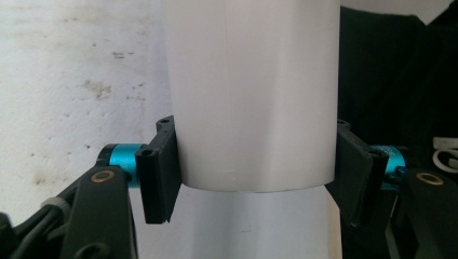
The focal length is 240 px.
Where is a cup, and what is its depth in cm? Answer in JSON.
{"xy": [254, 91], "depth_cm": 7.2}
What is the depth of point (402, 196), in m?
0.066
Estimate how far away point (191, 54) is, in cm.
7.3
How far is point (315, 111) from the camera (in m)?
0.076
